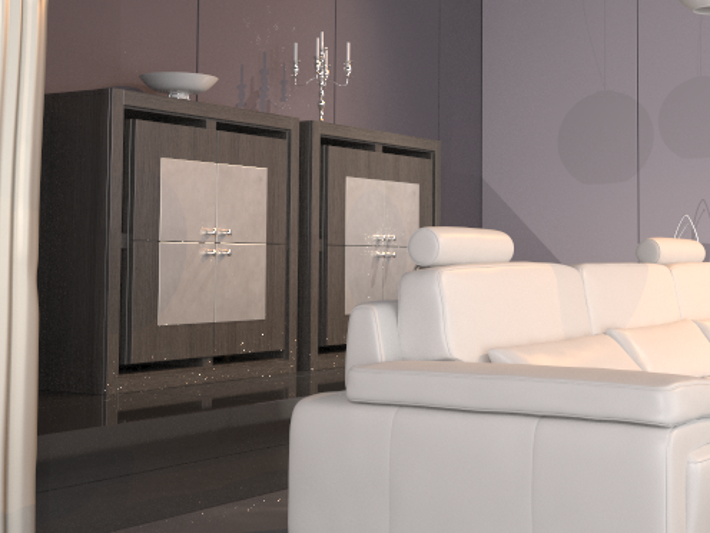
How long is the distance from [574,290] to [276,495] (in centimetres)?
128

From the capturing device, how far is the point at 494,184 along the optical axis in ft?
24.4

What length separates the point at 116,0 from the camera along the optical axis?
200 inches

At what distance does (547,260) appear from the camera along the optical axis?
23.8 feet

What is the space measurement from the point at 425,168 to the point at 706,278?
198cm

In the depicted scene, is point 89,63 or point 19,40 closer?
point 19,40

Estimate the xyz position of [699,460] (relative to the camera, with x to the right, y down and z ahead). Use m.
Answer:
(0.69, 0.39, 2.52)

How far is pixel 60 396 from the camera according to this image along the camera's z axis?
178 inches

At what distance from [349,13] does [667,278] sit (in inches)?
108

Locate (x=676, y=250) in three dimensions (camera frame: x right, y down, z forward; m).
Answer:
(1.17, -0.06, 4.55)

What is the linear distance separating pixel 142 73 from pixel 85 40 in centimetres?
32

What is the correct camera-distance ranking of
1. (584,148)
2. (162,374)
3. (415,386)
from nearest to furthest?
(415,386) → (162,374) → (584,148)

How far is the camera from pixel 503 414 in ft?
8.78

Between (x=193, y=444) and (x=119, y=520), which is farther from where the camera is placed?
(x=193, y=444)

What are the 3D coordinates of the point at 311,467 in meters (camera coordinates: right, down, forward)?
(-0.10, 0.45, 2.92)

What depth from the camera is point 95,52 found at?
5.00m

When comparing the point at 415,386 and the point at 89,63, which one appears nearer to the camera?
the point at 415,386

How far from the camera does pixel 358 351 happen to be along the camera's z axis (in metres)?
3.07

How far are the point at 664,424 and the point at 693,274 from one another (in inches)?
83.7

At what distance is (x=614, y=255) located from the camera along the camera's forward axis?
701cm

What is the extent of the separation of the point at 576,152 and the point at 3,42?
450cm

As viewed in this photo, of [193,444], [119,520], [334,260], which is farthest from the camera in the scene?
[334,260]

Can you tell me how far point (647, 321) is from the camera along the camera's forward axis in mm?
3998
